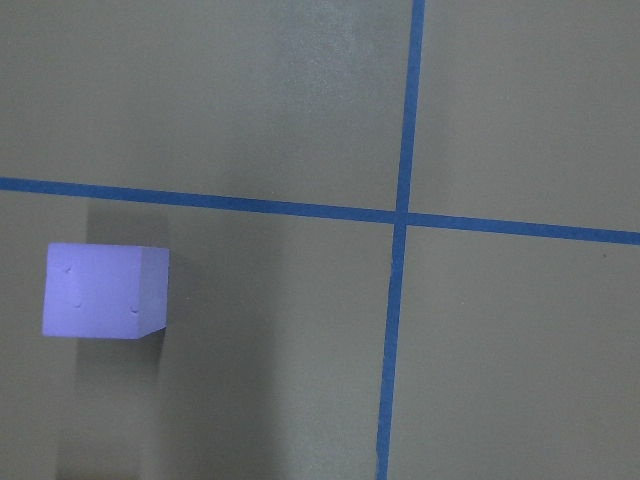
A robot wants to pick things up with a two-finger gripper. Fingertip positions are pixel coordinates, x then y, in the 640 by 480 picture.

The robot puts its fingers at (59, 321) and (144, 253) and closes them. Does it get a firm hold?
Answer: No

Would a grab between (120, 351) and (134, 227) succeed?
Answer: Yes

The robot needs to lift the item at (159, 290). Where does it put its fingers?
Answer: [[113, 349], [122, 227]]

